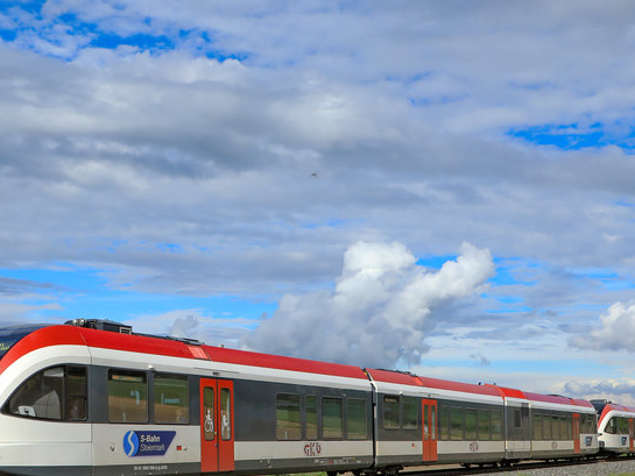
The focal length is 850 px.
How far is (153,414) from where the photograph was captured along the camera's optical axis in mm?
18357

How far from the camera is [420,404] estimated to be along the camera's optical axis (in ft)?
101

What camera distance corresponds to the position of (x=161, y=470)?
60.5 feet

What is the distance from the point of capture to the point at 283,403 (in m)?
23.2

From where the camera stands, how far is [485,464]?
4064 centimetres

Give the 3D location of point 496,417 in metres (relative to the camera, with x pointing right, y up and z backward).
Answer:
(7.70, -7.87, -37.64)

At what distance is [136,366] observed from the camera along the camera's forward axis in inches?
715

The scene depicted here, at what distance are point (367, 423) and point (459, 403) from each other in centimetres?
789

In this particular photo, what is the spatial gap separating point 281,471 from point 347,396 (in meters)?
4.25

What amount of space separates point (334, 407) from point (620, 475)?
40.0 feet

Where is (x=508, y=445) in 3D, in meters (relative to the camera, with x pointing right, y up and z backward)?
(8.36, -9.25, -38.29)

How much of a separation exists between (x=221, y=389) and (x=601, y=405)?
1531 inches

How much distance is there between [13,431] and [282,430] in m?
9.23

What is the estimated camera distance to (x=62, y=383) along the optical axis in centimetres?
1623

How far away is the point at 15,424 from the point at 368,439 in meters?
14.4

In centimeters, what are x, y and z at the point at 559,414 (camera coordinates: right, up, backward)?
(1231, -921, -4498)

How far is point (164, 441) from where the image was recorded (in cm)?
1864

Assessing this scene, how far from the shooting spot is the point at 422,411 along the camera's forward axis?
31.1 metres
